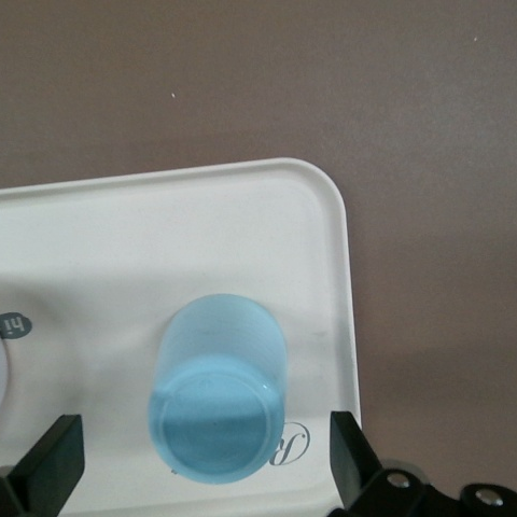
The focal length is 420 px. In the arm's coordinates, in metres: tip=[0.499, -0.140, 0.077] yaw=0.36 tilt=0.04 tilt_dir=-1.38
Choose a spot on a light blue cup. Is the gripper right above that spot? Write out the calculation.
Light blue cup: at (215, 411)
Going straight down, the gripper lands at: (208, 421)
Offset right in the image ≈ 0.003 m
Offset up in the image ≈ 0.006 m
Image right, in the arm's axes = (cos(yaw), sin(yaw)) = (cos(0.36), sin(0.36)) = (0.936, 0.352)
Image up, in the arm's axes = (-sin(yaw), cos(yaw)) = (-0.352, 0.936)
Move = offset right × image right + offset up × image up = 0.003 × (0.936, 0.352) + 0.006 × (-0.352, 0.936) = (0.001, 0.007) m
Target = tip + move = (0.499, -0.140) + (0.001, 0.007) = (0.500, -0.133) m
Distance to move = √(0.001² + 0.007²) = 0.007 m
Lined up (within 0.02 m)? 0.007 < 0.02, so yes
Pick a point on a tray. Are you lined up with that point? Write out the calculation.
Tray: at (82, 268)
Going straight down, the gripper lands at: (208, 421)
Offset right in the image ≈ -0.078 m
Offset up in the image ≈ 0.050 m
Image right, in the arm's axes = (cos(yaw), sin(yaw)) = (cos(0.36), sin(0.36)) = (0.936, 0.352)
Image up, in the arm's axes = (-sin(yaw), cos(yaw)) = (-0.352, 0.936)
Move = offset right × image right + offset up × image up = -0.078 × (0.936, 0.352) + 0.050 × (-0.352, 0.936) = (-0.091, 0.019) m
Target = tip + move = (0.499, -0.140) + (-0.091, 0.019) = (0.408, -0.121) m
Distance to move = √((-0.091)² + 0.019²) = 0.093 m
Lined up (within 0.02 m)? 0.093 ≥ 0.02, so no
